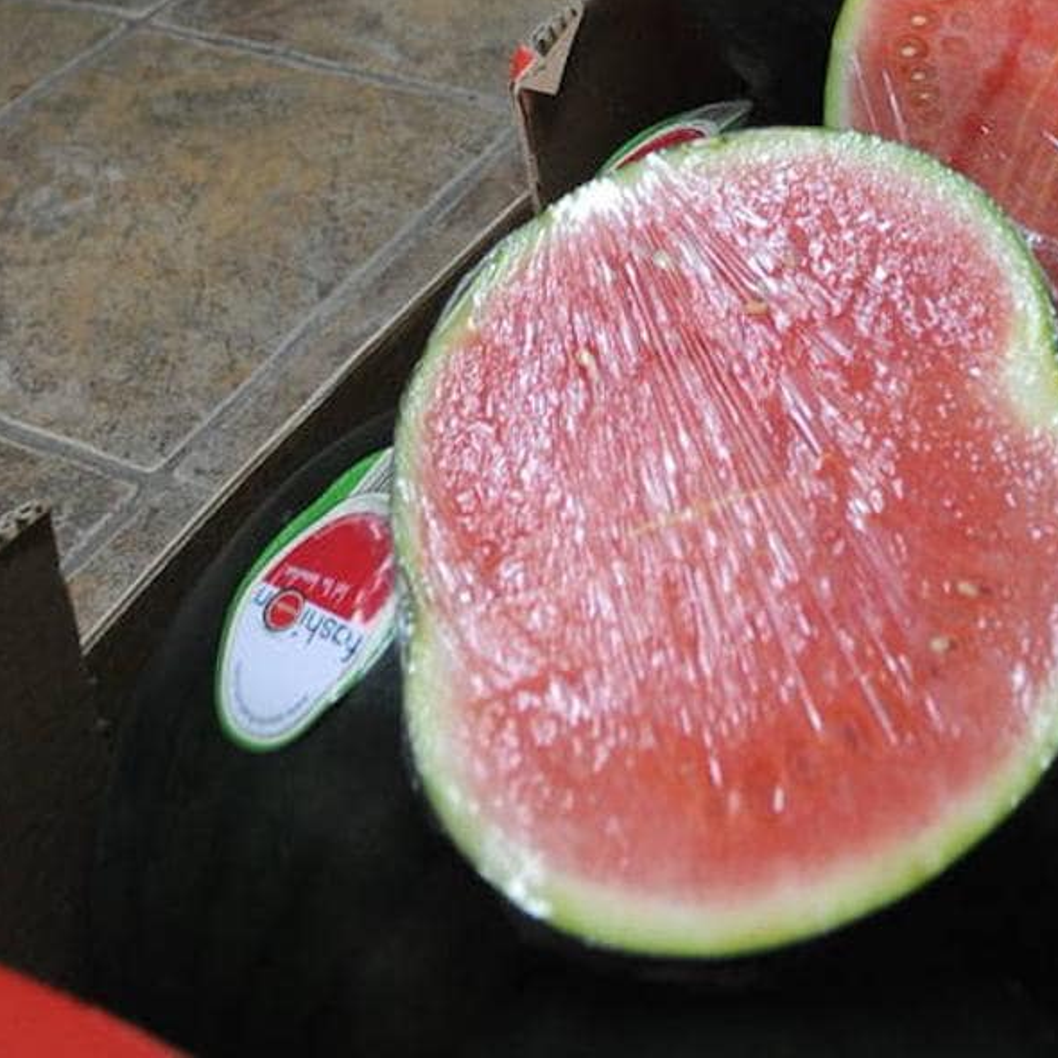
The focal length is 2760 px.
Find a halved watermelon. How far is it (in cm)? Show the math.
Position in the image: (748, 542)
Edge pixels: (624, 949), (870, 142)
Apparent size = √((870 - 624)² + (949 - 142)²) = 844 px
Physical size ≈ 25.5 cm
Depth = focal length · physical size / apparent size = 2760 · 25.5 / 844 = 83.4 cm
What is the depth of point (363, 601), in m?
0.898
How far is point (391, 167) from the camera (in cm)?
163.0
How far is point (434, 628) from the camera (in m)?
0.833
